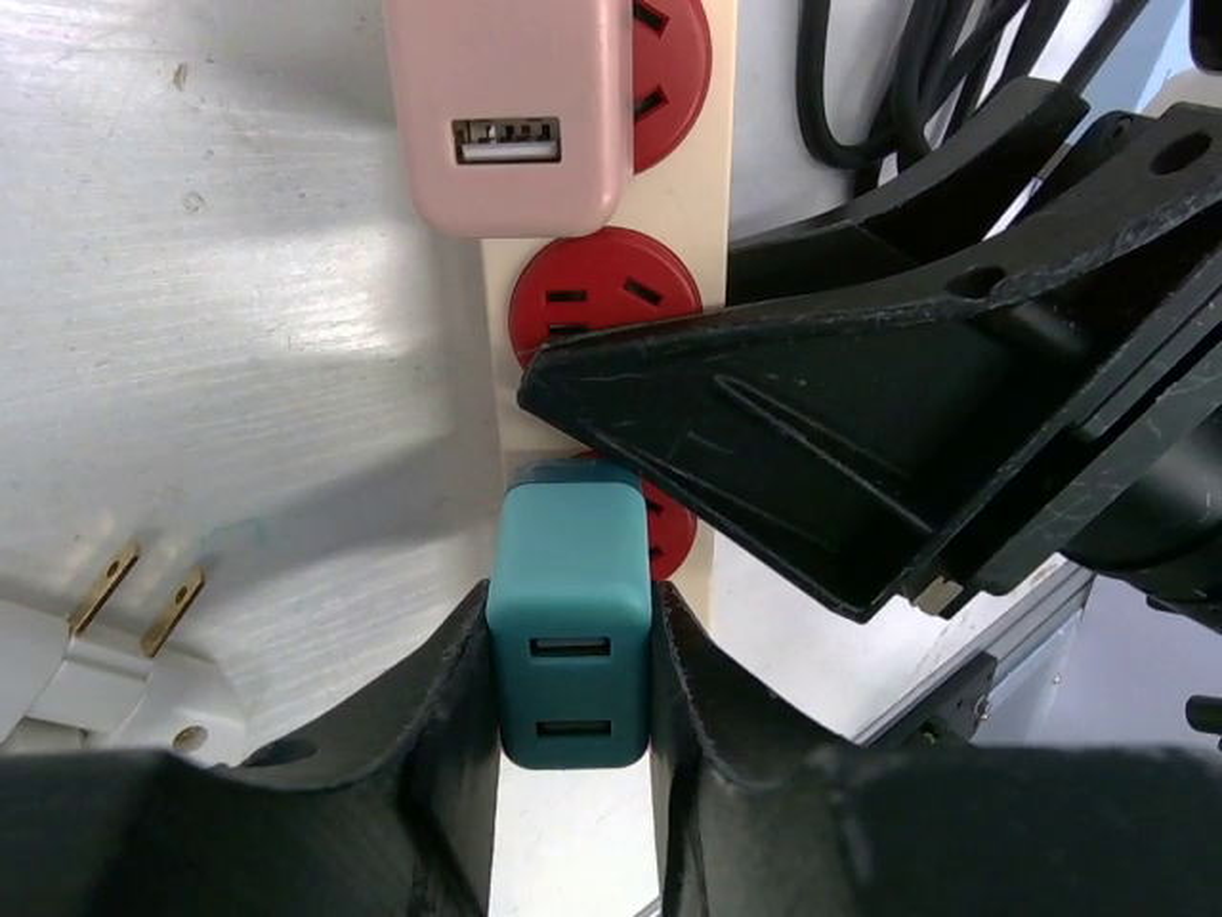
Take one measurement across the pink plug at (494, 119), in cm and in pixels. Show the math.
Actual span ~ 3.3 cm
Edges: (398, 119), (632, 119)
Span in the image = 632 - 398 = 234 px
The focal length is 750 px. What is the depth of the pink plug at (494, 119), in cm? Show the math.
Depth = focal length * actual span / span in the image = 750 * 3.3 / 234 = 10.6 cm
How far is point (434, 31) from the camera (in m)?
0.097
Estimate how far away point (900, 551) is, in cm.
14.3
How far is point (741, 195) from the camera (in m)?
0.204
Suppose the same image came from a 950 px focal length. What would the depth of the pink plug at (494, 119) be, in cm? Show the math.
Depth = focal length * actual span / span in the image = 950 * 3.3 / 234 = 13.4 cm
